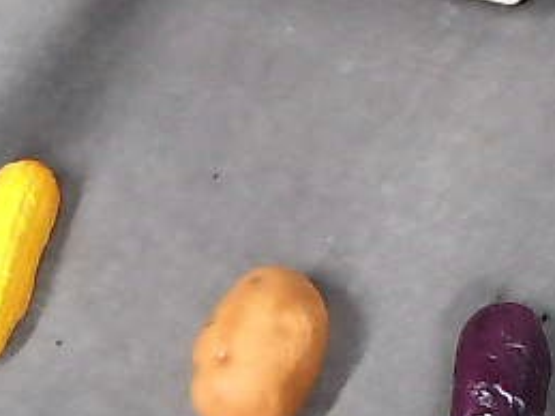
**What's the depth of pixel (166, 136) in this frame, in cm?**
62.4 centimetres

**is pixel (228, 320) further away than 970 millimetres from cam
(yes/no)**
no

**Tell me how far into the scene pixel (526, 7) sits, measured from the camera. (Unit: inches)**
23.1 inches

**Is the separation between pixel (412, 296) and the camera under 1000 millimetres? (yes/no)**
yes

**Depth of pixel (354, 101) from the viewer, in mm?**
592 millimetres

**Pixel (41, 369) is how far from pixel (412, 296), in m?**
0.224 metres

